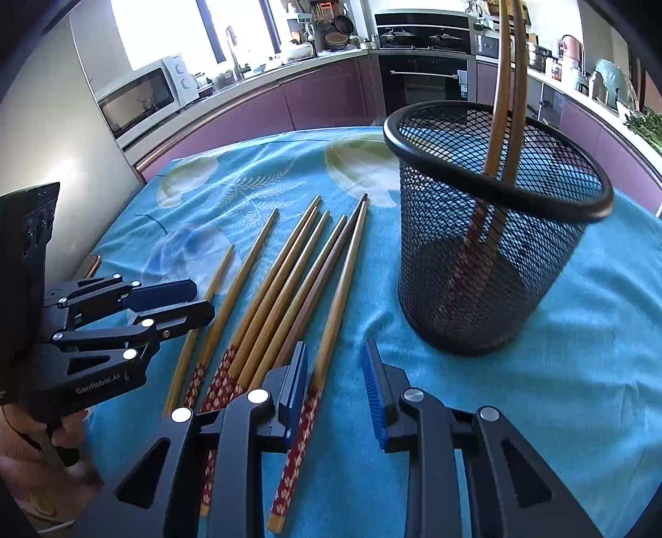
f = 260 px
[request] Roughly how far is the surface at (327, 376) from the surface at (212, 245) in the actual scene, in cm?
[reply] 16.2 cm
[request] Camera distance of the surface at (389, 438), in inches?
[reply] 2.6 in
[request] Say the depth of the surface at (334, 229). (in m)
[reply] 0.189 m
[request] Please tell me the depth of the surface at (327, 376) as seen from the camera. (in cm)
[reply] 12.7 cm
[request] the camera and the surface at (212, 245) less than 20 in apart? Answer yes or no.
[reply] yes
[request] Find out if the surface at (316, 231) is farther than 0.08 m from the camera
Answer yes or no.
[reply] yes
